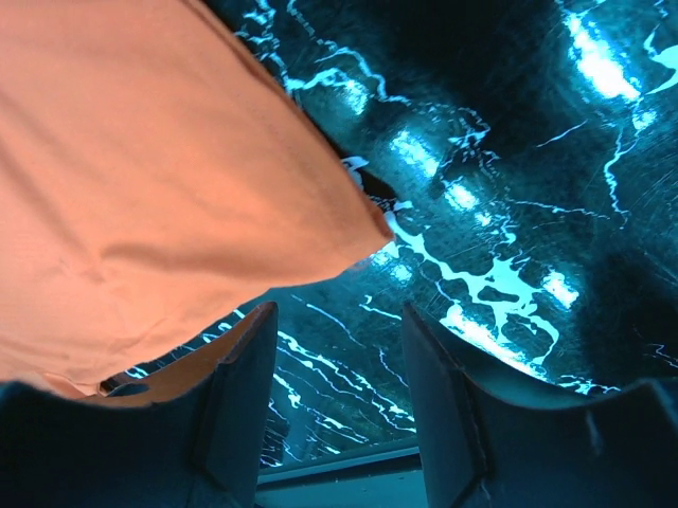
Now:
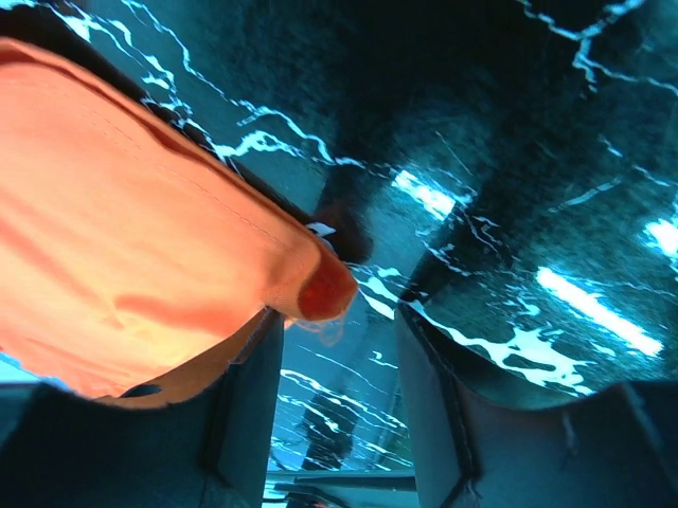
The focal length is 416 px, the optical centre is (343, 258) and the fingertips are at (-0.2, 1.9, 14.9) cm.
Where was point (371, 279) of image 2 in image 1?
[386, 213]
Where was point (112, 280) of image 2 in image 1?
[112, 225]
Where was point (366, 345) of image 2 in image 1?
[361, 289]
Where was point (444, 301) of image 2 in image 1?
[443, 234]
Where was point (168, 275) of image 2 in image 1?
[183, 214]
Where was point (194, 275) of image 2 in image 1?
[212, 213]
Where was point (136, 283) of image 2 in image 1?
[139, 226]
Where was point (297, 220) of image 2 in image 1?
[338, 155]
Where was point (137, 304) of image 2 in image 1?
[131, 252]
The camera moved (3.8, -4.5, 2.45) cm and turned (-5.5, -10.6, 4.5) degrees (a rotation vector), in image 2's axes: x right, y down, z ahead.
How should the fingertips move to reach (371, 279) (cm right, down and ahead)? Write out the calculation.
Match in image 1: (386, 213)
Lens distortion: small
With the camera's turn undone = (386, 213) rotated by (5.5, 10.6, -4.5) degrees = (462, 163)
Parallax in y = 163 − 279 = -116 px
Pixels from centre = 163 − 258 = -95 px
Depth = (focal length × move down − pixels from centre × move ahead) ÷ parallax = (416 × (-4.5) − (-95) × 2.45) ÷ (-116) = (-1872 − (-232.75)) ÷ (-116) = -1639.25 ÷ (-116) = 14.1 cm
Right of the camera = (x − centre x) × depth ÷ focal length = (371 − 343) × 14.1 ÷ 416 = 0.9 cm
Down from the camera = (y − centre y) × depth ÷ focal length = (279 − 258) × 14.1 ÷ 416 = 0.7 cm
Offset = (right, down, depth) − fingertips = (0.9, 0.7, 14.1) − (-0.2, 1.9, 14.9) = (1.1, -1.2, -0.8) cm
If I closed now, would that point be between the fingertips? maybe
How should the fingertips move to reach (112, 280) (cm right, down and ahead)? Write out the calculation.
Match in image 1: (112, 225)
Lens distortion: small
With the camera's turn undone = (112, 225) rotated by (5.5, 10.6, -4.5) degrees = (199, 203)
Parallax in x = 199 − 112 = 87 px
Pixels from centre = 199 − 343 = -144 px
Depth = (focal length × move right − pixels from centre × move ahead) ÷ parallax = (416 × 3.8 − (-144) × 2.45) ÷ 87 = (1580.8 − (-352.8)) ÷ 87 = 1933.6 ÷ 87 = 22.2 cm
Right of the camera = (x − centre x) × depth ÷ focal length = (112 − 343) × 22.2 ÷ 416 = -12.3 cm
Down from the camera = (y − centre y) × depth ÷ focal length = (280 − 258) × 22.2 ÷ 416 = 1.2 cm
Offset = (right, down, depth) − fingertips = (-12.3, 1.2, 22.2) − (-0.2, 1.9, 14.9) = (-12.1, -0.7, 7.3) cm
If I closed now, would that point be between the fingertips? no
